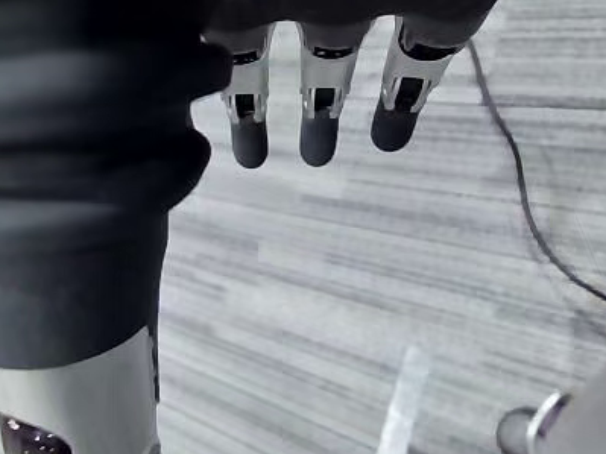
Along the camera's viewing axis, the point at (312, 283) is 645 mm out.
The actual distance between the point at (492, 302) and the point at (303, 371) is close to 253 mm.
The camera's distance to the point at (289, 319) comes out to 644 mm.
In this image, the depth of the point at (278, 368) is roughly 628 mm.
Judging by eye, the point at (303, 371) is 613 mm from the camera.
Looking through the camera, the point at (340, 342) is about 604 mm away.
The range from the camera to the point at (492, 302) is 548 mm.
